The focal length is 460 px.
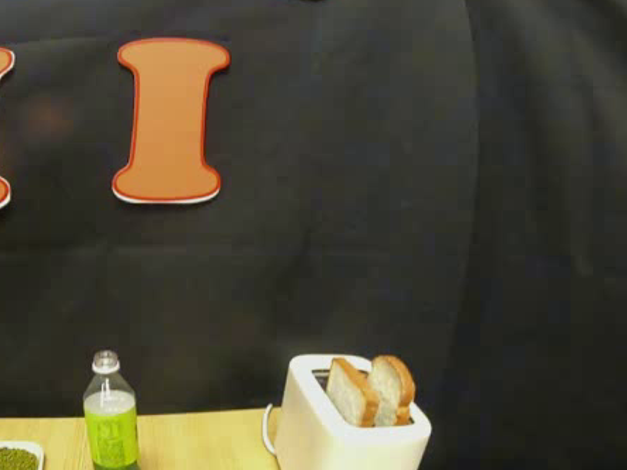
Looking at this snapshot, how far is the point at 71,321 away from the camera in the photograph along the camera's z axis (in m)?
0.623

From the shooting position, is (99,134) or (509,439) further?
(509,439)

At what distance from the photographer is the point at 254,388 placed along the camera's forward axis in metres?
0.749

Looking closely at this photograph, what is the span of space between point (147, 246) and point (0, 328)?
288mm

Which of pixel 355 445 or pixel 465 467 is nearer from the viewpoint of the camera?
pixel 355 445

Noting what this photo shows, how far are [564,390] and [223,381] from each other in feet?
1.956

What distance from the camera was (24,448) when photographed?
46.6cm

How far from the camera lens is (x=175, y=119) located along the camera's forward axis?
2.150ft

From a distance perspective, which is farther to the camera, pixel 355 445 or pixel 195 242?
pixel 195 242

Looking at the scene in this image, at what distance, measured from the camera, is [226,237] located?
705 millimetres

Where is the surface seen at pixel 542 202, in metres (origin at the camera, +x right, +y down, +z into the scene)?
(0.406, -0.090, 0.723)

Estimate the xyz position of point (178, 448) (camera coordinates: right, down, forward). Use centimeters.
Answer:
(-18.9, 34.7, 55.8)

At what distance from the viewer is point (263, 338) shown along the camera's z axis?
0.744 meters

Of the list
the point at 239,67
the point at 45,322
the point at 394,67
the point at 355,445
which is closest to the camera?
the point at 355,445

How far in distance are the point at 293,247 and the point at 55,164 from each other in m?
0.405

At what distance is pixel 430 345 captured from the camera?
0.862m

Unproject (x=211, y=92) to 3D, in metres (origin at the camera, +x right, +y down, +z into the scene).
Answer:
(-0.145, -0.263, 0.671)

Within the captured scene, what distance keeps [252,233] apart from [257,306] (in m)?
0.140

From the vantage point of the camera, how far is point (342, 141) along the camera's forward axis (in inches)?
29.64

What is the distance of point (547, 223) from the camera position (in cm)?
71.1

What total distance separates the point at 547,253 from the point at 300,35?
1.879 ft

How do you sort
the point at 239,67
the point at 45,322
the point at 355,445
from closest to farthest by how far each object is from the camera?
the point at 355,445 < the point at 45,322 < the point at 239,67

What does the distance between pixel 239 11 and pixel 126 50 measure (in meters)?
0.200
